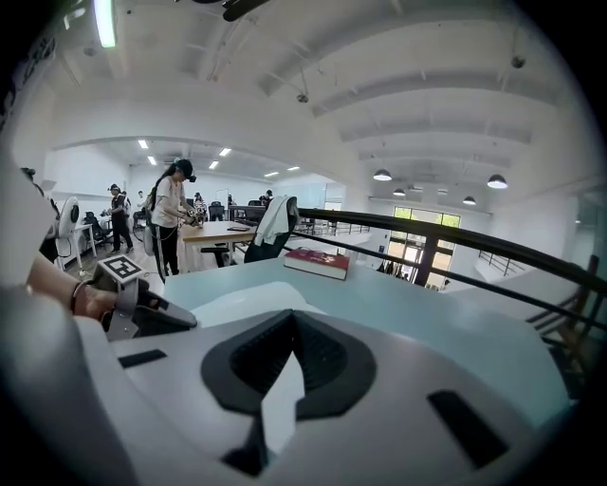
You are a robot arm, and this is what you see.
Query: So how far away from us is the spot at (206, 185) in this picture? Tell me briefly.
Result: Looks like 500.7 centimetres.
Query: the spot at (188, 291) further than 80 centimetres from cam
Result: No.
Query: Okay, how far behind the spot at (381, 301) does the spot at (361, 121) sit? Answer in a sentence.
Result: It's 267.0 centimetres deeper.
Query: I need to know: is the spot at (196, 233) over 300 centimetres from the camera?
Result: No.
Query: So how far is the spot at (196, 233) from the spot at (206, 185)? Answer in a sentence.
Result: It comes to 526.4 centimetres.
